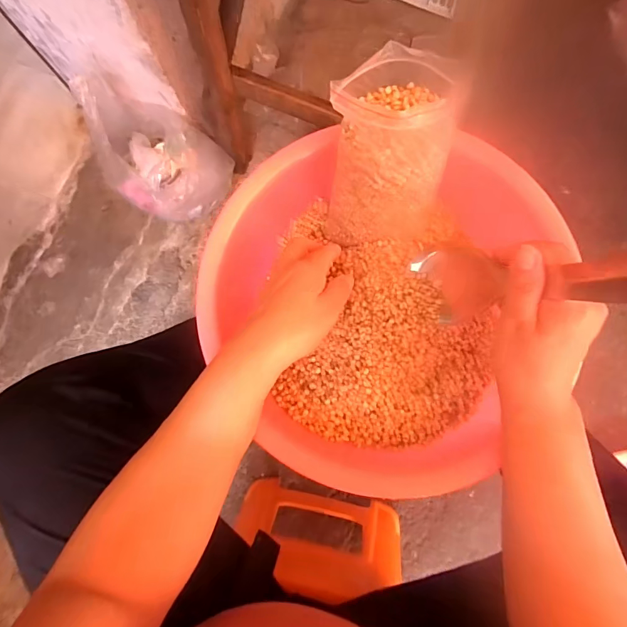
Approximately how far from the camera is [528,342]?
0.267 meters

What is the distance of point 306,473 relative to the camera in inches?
12.72

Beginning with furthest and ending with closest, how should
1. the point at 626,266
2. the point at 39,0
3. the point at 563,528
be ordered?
the point at 626,266
the point at 39,0
the point at 563,528

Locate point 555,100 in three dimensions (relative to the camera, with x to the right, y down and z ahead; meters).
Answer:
(0.539, -0.473, 0.894)

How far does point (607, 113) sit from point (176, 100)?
874 mm

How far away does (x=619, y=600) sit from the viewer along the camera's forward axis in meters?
0.245

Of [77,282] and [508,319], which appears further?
[77,282]

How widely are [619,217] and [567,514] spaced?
2.763 ft

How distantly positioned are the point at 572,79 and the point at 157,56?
842 millimetres

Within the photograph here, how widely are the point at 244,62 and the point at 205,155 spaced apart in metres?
0.251

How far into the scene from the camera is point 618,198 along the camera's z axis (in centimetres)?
85.9

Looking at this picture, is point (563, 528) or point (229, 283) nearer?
point (563, 528)

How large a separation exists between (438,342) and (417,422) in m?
0.081

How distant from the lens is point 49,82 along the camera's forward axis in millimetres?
962

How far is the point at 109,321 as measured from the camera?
0.862m

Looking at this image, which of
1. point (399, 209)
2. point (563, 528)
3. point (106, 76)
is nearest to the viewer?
point (563, 528)

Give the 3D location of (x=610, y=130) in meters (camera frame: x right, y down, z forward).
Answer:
(0.618, -0.380, 0.837)

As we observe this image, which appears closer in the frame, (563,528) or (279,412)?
(563,528)

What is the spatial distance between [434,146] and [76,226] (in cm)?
85.2

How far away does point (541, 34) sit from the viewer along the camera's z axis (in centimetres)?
87.5

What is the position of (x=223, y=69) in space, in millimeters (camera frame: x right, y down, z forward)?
(-153, -415, 685)

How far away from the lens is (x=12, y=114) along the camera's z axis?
95.7cm

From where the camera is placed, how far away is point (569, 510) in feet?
0.877
